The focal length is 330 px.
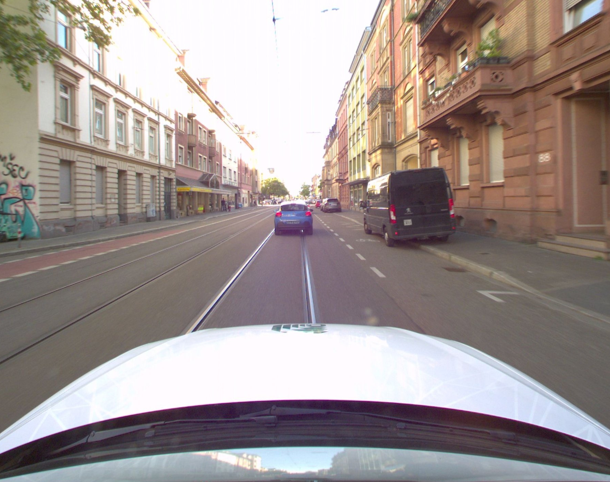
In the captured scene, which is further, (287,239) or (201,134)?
(201,134)

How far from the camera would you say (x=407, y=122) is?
20.8 m

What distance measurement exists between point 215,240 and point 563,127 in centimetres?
1147

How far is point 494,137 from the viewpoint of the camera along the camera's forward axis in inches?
458

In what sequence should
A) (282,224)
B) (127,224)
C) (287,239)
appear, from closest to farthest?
(287,239), (282,224), (127,224)

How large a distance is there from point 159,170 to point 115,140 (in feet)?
21.1

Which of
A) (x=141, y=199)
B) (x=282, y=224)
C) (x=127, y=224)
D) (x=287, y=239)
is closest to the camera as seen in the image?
(x=287, y=239)

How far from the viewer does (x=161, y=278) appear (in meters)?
6.63

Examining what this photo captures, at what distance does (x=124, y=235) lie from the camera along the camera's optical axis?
16.0 m

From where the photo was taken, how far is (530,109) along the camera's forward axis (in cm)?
942

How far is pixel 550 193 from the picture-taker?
9172mm

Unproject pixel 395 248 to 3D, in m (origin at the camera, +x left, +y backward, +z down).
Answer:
(-2.82, -10.73, 0.20)

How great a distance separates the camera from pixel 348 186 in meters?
45.9

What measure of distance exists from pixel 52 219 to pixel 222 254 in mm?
10219

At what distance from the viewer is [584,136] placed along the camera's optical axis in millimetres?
8782

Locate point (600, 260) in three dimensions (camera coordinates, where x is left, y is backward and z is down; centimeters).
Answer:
(-618, -731, 35)

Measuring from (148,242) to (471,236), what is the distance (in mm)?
12090

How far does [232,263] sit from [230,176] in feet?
156

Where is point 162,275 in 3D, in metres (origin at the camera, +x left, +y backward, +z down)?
(2.94, -6.85, 0.68)

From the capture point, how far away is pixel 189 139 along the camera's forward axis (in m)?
32.6

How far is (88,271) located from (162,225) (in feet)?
46.8

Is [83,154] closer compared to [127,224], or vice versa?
[83,154]

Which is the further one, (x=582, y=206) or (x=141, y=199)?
(x=141, y=199)
